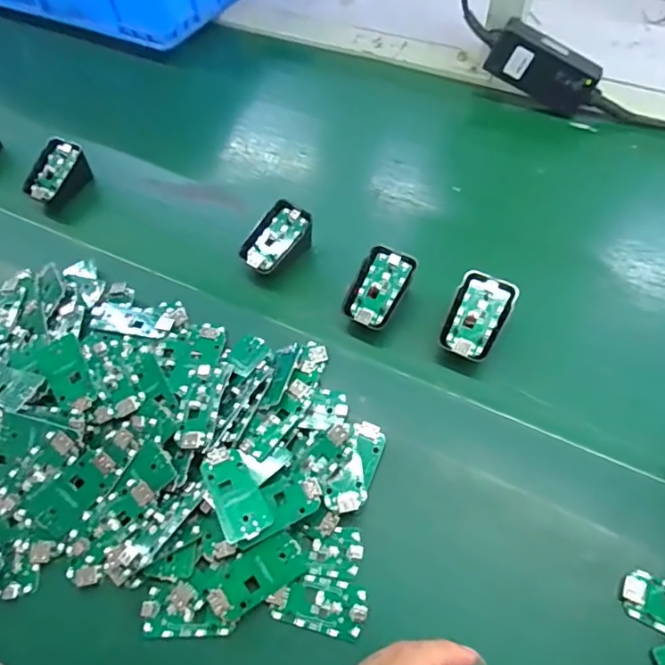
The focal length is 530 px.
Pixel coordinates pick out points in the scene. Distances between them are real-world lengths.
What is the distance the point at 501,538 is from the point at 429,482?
59mm

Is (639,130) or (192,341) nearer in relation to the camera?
(192,341)

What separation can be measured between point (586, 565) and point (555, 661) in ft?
0.199

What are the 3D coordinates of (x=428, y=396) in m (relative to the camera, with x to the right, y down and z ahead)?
(0.074, 0.049, 0.407)

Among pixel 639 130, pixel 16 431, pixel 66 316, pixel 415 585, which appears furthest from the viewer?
pixel 639 130

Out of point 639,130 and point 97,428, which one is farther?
point 639,130

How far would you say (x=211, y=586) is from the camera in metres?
0.344

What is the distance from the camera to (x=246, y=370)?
16.29 inches

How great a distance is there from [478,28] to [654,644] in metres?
0.581

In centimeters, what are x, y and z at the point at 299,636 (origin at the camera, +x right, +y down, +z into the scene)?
(-2.0, 19.1, 33.3)

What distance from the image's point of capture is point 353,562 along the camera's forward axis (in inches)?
13.85

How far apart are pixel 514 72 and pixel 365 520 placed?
19.38 inches

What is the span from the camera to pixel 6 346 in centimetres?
44.2

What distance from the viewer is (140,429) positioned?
1.263 feet

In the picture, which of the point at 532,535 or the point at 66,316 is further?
the point at 66,316

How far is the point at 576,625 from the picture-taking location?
0.325 metres

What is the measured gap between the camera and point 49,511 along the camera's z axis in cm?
36.3

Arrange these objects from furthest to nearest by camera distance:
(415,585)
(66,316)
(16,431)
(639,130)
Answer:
(639,130), (66,316), (16,431), (415,585)

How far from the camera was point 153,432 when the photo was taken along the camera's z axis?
1.261ft

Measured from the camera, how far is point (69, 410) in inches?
15.29

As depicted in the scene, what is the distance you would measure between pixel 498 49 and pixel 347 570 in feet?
1.756

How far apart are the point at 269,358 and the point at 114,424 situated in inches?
4.91

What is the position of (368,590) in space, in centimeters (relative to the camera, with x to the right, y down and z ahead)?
(2.3, 16.7, 34.4)
